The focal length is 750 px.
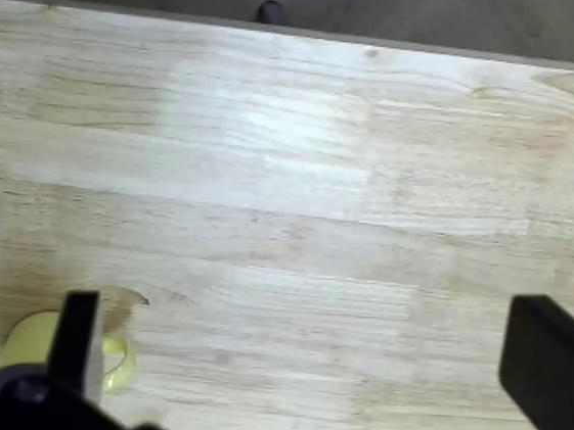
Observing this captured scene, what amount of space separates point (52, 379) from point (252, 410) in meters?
0.60

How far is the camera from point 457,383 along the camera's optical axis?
2.283ft

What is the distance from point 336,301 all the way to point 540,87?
0.23 meters

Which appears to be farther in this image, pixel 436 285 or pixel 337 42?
pixel 436 285

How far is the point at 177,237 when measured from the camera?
0.60 m

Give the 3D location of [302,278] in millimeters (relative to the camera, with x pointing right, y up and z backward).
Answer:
(11, -53, -633)

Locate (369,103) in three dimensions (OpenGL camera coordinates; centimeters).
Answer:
(5.9, 8.2, -57.2)

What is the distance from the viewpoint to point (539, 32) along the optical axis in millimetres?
1500

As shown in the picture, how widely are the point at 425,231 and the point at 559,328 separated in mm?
478

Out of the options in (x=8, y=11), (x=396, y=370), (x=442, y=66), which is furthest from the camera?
(x=396, y=370)

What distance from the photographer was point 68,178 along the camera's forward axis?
1.878 ft

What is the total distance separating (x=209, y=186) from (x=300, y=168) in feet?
0.23

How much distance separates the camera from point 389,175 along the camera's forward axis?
59.9cm

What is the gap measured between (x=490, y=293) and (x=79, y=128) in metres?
0.36

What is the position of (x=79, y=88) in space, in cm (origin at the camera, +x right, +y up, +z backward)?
(-15.4, 9.5, -54.3)

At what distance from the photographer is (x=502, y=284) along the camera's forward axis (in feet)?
2.14

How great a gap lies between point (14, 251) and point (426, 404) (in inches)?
15.38

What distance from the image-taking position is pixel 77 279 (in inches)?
24.10

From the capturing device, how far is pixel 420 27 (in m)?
1.47

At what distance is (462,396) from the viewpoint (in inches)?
27.65

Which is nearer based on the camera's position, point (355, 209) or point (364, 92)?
point (364, 92)

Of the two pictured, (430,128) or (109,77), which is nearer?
(109,77)

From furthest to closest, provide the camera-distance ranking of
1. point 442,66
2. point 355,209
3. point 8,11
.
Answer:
1. point 355,209
2. point 442,66
3. point 8,11
